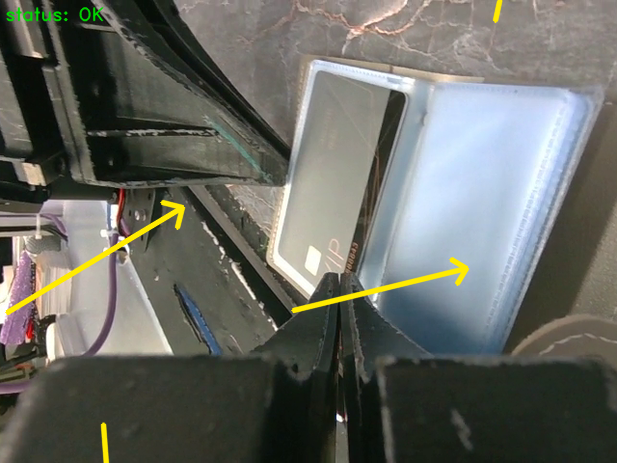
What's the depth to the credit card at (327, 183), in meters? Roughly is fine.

0.17m

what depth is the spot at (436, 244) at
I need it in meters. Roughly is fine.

0.12m

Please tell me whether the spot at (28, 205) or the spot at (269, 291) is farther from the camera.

the spot at (28, 205)

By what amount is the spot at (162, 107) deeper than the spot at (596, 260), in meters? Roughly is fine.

0.08m

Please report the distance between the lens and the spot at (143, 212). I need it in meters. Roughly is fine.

0.36m

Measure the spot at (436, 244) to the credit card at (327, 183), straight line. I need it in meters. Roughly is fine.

0.06m

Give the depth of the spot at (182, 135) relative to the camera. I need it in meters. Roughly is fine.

0.18m

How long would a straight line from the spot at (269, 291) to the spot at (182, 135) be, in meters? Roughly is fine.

0.10m

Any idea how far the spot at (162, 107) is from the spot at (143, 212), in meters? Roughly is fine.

0.20m

